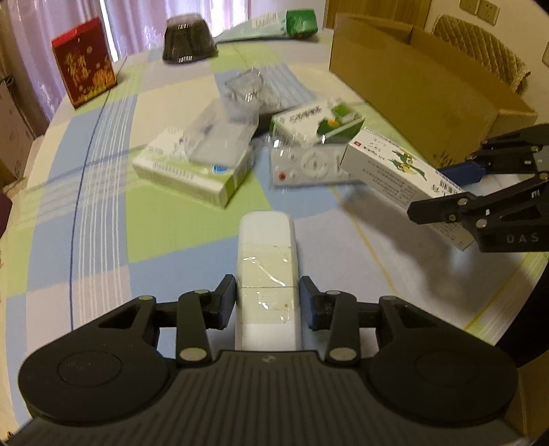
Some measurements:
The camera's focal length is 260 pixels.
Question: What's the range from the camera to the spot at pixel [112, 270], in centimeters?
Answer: The depth is 20.3 centimeters.

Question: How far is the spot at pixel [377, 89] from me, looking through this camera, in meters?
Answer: 0.333 meters or so.

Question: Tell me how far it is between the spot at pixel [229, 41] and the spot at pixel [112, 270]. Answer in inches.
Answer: Estimated: 23.5 inches.

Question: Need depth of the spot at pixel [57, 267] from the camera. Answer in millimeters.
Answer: Close to 199 millimeters.

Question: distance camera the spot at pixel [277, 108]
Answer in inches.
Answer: About 13.6 inches.

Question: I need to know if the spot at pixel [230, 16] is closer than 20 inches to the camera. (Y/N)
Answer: N

